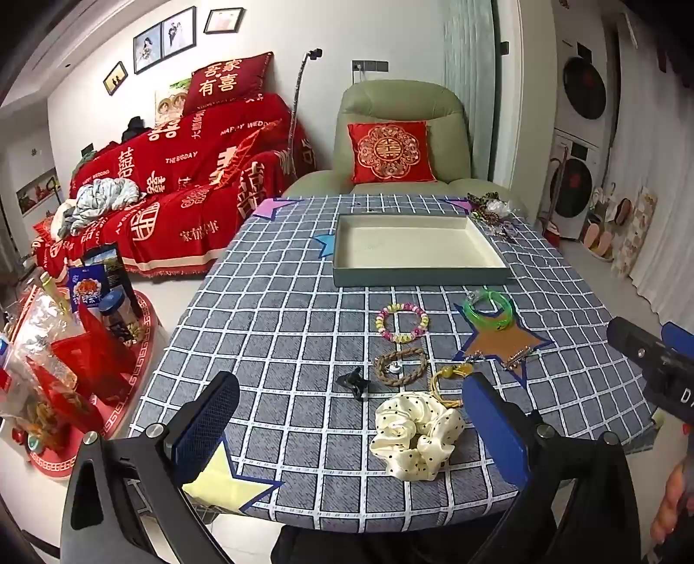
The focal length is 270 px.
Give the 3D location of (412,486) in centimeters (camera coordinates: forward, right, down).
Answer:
(19.3, 5.7, 17.1)

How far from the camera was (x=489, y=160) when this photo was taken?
51.06 inches

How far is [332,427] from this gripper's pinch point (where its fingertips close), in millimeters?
149

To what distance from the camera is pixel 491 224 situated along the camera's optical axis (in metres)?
0.59

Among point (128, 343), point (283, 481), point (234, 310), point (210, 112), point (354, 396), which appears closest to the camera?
point (283, 481)

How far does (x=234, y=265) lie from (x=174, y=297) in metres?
1.13

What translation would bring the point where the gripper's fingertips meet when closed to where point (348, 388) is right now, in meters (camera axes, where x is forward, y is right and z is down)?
(0.149, -0.001, 0.065)

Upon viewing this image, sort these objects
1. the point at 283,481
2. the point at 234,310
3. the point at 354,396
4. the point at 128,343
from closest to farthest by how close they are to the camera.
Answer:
the point at 283,481 → the point at 354,396 → the point at 234,310 → the point at 128,343

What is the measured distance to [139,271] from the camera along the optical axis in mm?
1301

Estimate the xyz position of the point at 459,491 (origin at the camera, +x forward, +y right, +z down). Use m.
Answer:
(0.182, 0.100, 0.178)

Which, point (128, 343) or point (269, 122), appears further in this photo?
point (269, 122)

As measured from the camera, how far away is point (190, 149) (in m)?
1.43

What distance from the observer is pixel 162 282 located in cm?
139.6

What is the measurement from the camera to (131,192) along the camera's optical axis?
1.36m

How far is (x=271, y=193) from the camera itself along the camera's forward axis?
1.09 m

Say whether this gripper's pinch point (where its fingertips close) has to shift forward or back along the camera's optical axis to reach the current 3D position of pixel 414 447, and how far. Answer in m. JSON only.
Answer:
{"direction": "forward", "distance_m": 0.083}

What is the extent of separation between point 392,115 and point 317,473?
1598 millimetres

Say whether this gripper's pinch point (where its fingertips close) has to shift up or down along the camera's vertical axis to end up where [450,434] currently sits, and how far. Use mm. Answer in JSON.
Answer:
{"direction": "down", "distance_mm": 86}

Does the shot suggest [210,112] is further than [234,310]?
Yes

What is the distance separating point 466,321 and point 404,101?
1.43m

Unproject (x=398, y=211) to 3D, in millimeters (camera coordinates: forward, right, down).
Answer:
(640, 121, -215)

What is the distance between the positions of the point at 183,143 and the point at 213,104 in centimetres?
35.0

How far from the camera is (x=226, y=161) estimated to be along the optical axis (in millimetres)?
1447

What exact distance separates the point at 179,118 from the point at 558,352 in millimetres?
2359

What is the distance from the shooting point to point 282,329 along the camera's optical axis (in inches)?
13.72

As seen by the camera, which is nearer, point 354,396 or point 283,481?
point 283,481

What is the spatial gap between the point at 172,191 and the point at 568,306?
2.12 metres
